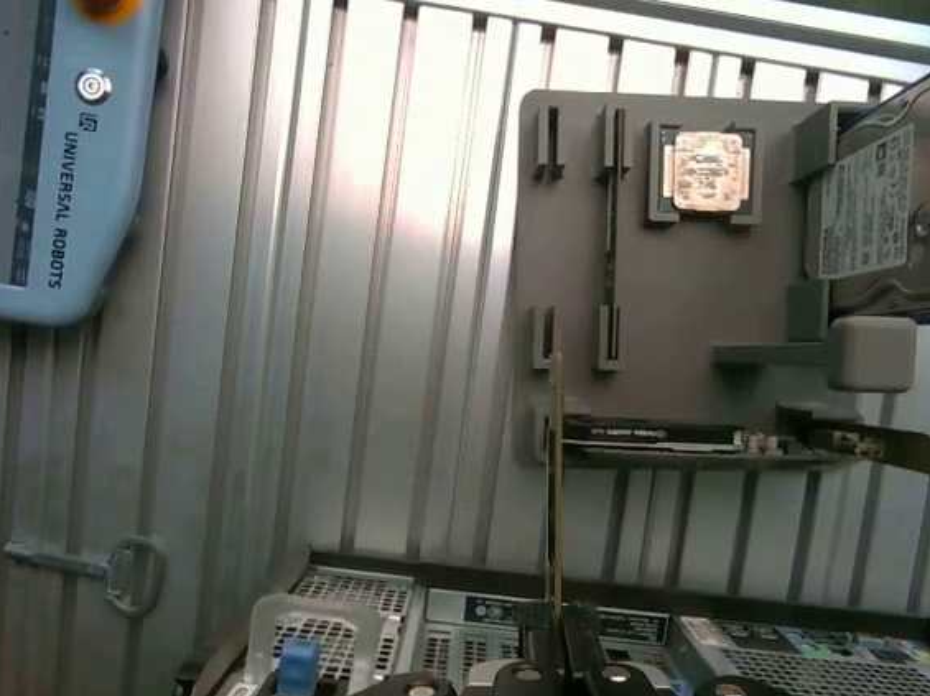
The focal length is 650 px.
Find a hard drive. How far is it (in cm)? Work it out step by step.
Location: (916, 229)
Endpoints: (912, 86), (926, 311)
Size in the image = √((926 − 912)² + (311 − 86)²) = 225 px
True size ≈ 10.5 cm
Depth = focal length × true size / size in the image = 650 × 10.5 / 225 = 30.3 cm
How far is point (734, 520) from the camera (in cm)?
39.8
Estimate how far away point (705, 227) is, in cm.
37.7
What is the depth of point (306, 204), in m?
0.37
